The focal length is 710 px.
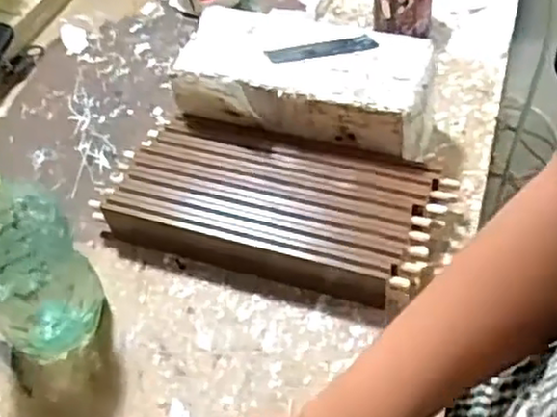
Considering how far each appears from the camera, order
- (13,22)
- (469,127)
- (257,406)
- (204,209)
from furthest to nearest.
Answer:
(13,22), (469,127), (204,209), (257,406)

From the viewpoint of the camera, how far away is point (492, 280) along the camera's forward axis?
425mm

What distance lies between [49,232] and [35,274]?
33 millimetres

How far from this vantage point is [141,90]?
2.641 ft

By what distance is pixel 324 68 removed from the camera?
24.57 inches

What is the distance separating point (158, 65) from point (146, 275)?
0.29 metres

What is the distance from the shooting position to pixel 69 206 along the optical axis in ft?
2.31

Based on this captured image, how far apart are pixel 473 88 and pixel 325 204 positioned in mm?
248

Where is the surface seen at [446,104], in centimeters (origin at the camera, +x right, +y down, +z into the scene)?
(17.4, -10.8, 72.9)

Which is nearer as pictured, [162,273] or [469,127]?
[162,273]

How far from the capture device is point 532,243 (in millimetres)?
413

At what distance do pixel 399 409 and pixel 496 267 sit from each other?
10.6 centimetres

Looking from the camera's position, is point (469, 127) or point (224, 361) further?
point (469, 127)

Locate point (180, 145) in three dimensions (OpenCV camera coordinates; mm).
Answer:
(-92, -59, 670)

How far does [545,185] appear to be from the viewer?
1.353 feet

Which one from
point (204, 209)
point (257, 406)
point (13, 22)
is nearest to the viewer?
point (257, 406)

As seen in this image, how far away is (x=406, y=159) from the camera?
2.069 ft

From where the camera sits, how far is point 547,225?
0.41 meters

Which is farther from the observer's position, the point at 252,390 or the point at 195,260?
the point at 195,260

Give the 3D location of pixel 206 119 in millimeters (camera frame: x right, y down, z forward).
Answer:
(-69, -85, 679)

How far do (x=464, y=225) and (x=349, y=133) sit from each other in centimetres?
13.4

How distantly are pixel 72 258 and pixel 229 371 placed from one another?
0.15 meters

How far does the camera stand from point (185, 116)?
683mm
